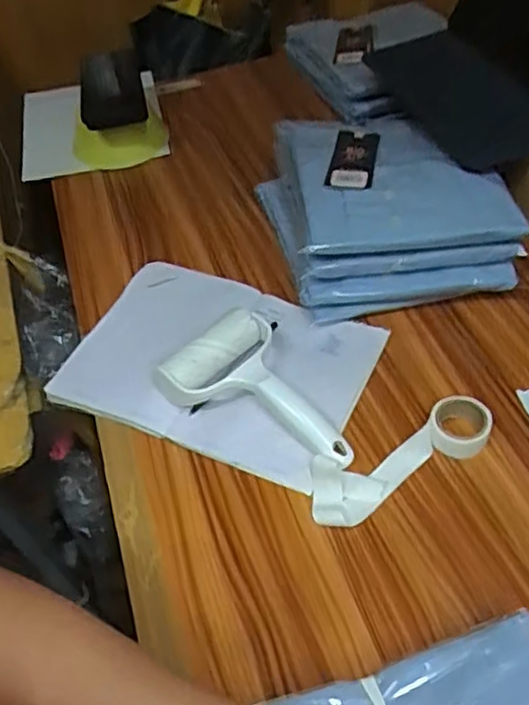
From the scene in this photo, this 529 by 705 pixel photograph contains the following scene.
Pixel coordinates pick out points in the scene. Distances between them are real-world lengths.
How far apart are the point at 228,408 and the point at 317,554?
0.539ft

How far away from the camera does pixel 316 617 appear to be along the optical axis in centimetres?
47.4

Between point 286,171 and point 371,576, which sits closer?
point 371,576

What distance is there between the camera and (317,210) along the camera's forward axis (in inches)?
24.88

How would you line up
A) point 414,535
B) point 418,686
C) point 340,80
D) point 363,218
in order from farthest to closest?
point 340,80
point 363,218
point 414,535
point 418,686

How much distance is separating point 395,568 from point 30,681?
289 mm

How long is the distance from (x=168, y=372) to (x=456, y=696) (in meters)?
0.349

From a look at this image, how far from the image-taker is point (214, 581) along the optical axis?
499 millimetres

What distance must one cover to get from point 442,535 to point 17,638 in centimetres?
33.4

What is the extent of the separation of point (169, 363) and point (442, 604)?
309 millimetres

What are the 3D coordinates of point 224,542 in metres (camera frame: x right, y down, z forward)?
(-0.032, 0.154, 0.521)

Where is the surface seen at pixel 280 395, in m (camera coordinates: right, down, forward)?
(0.014, 0.037, 0.559)

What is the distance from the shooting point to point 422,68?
92.8 cm

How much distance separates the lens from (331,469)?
0.541 m

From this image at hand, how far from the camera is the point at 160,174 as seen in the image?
0.962 meters

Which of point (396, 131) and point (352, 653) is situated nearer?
point (352, 653)

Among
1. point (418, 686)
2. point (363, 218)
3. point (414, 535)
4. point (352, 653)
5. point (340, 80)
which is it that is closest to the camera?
point (418, 686)

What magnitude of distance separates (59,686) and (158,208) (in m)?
0.806

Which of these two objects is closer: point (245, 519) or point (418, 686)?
point (418, 686)

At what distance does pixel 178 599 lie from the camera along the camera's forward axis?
0.491 metres

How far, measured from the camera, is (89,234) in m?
1.019

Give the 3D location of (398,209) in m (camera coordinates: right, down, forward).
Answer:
(0.127, -0.135, 0.632)

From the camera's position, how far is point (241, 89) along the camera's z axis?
1069 millimetres
